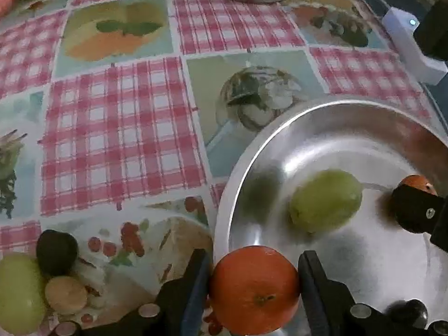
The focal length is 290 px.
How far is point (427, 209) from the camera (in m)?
0.123
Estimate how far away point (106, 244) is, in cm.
16.3
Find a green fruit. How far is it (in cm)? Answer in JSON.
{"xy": [327, 202], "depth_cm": 16.5}
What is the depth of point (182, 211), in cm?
18.1
